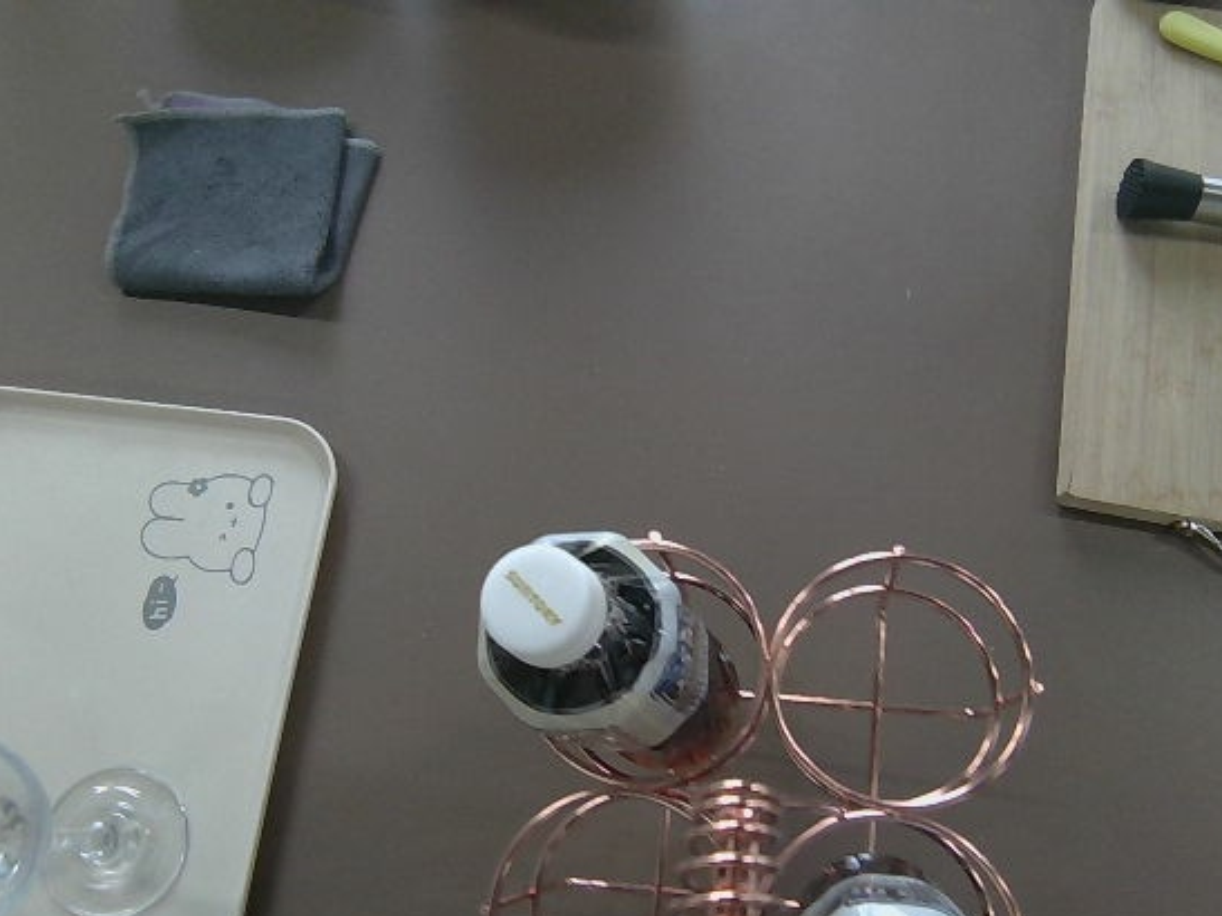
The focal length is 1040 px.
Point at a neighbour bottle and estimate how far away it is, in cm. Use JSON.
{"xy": [595, 649], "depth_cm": 31.5}
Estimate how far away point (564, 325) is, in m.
0.575
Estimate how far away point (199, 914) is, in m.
0.489
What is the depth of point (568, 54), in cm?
62.5
